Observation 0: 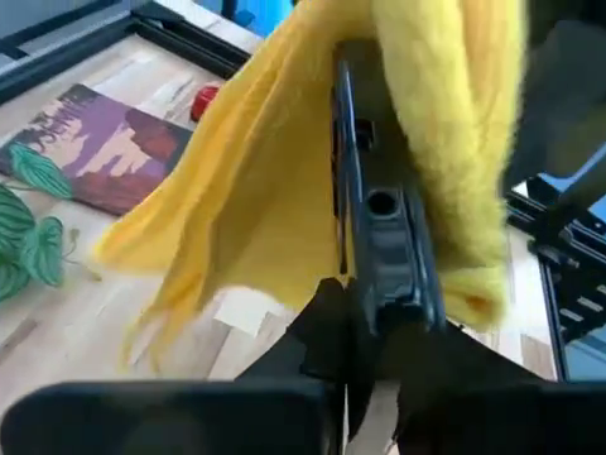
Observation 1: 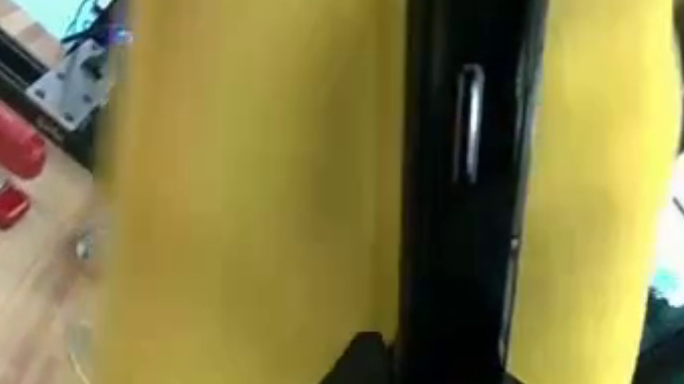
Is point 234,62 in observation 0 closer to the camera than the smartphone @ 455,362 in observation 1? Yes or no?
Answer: No
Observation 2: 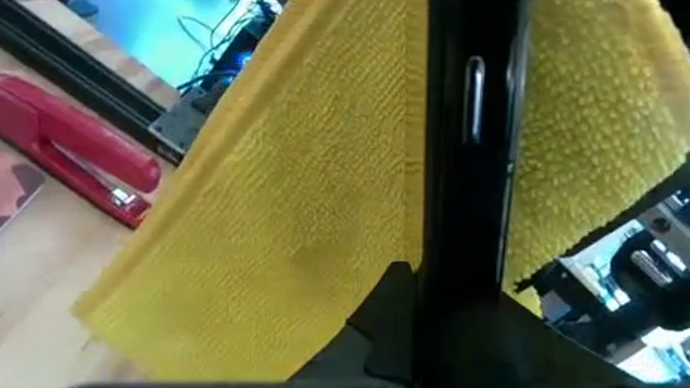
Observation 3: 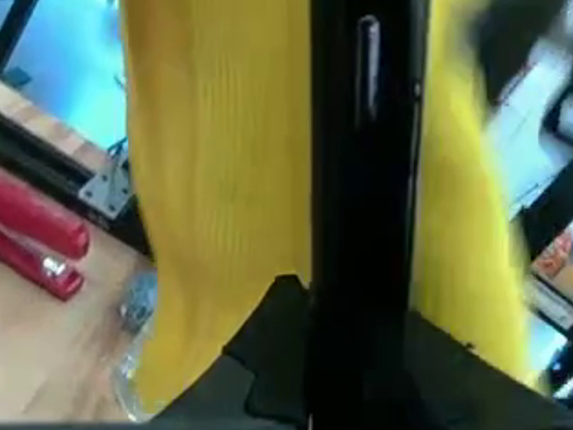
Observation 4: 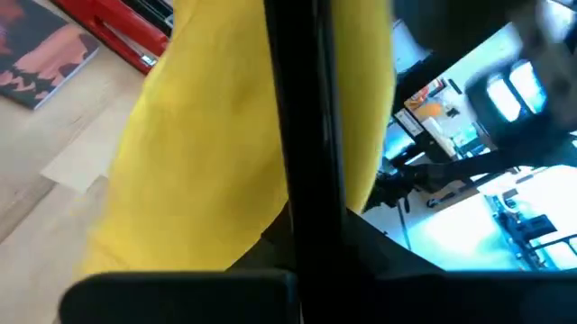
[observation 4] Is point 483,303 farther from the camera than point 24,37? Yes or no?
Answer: No
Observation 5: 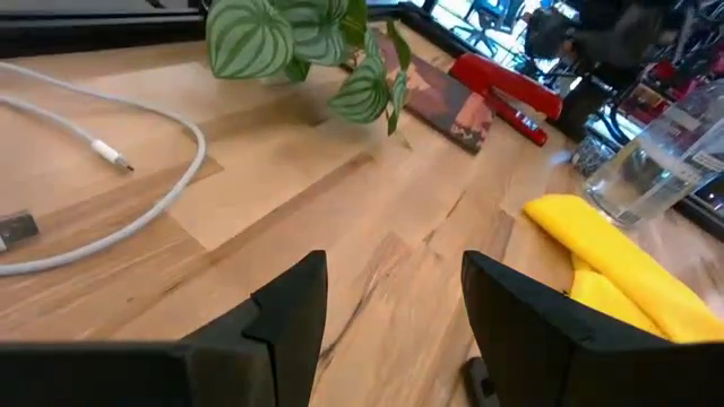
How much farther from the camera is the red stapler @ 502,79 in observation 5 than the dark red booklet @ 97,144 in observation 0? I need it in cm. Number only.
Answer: 7.4
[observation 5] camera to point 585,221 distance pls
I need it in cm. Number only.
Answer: 38.6
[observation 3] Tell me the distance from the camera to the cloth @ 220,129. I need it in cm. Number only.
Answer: 12.8
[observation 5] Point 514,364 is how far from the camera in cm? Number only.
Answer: 7.6
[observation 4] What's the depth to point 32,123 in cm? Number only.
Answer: 32.9
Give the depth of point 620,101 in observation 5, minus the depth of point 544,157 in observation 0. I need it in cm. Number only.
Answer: 42.8
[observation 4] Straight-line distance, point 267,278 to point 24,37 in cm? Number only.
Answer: 50.8
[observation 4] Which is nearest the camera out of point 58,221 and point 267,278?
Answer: point 267,278
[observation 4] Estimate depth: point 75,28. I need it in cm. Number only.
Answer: 43.2
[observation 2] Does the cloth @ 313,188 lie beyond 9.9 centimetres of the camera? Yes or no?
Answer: Yes
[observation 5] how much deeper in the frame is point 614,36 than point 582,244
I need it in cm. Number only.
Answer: 8.4
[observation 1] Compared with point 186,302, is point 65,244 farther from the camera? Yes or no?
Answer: Yes
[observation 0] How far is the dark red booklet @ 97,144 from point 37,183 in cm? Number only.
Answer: 15.6
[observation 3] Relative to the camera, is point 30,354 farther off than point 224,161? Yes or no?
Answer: Yes
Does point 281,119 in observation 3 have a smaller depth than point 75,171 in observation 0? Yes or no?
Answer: Yes
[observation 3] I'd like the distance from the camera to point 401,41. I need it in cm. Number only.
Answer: 7.8
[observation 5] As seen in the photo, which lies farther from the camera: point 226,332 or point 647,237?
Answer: point 647,237
